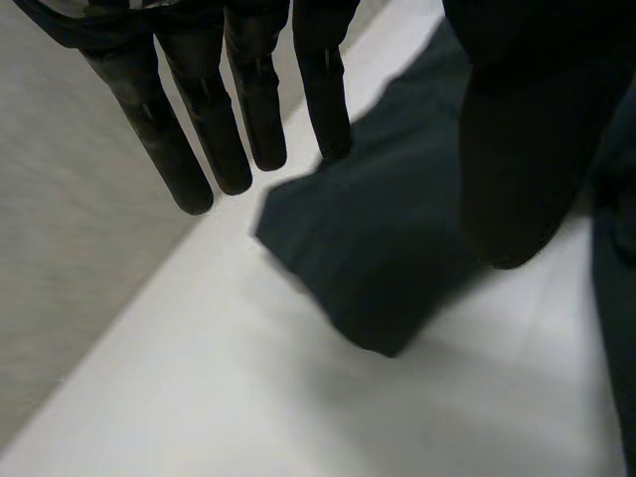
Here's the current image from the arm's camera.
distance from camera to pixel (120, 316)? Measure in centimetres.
Approximately 56.3 cm.
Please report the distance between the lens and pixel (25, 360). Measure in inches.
It's roughly 19.8 in from the lens.
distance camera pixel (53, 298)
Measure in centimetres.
It's 51.9 cm away.
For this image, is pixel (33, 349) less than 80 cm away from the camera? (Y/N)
Y
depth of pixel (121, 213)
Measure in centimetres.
Estimated at 56.5 cm.
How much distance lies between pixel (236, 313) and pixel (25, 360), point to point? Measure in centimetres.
Looks like 36.4 cm.
